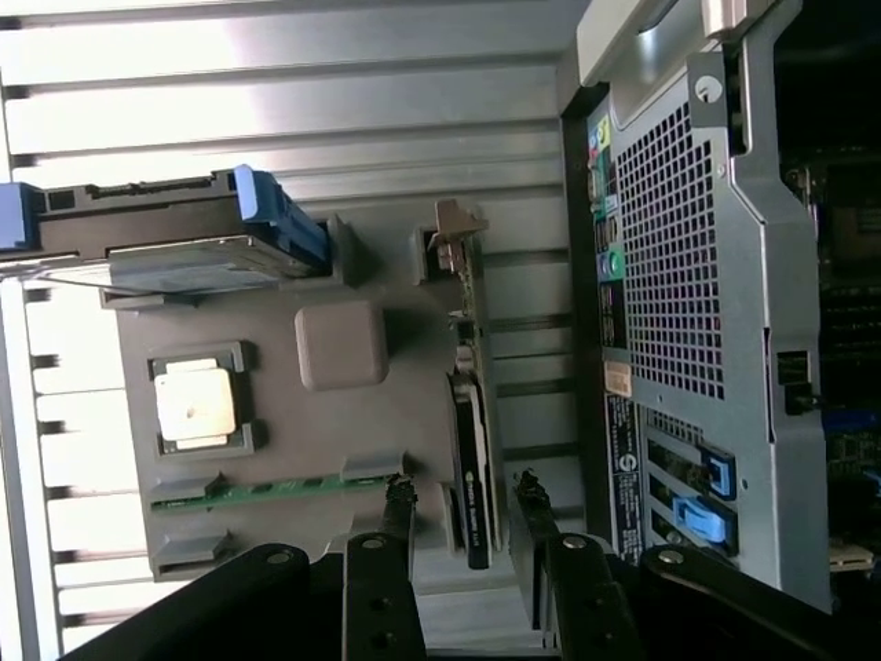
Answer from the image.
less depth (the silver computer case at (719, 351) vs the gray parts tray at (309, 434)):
silver computer case
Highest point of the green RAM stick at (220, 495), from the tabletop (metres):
0.031
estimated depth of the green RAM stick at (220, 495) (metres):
0.303
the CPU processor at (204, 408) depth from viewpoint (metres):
0.303
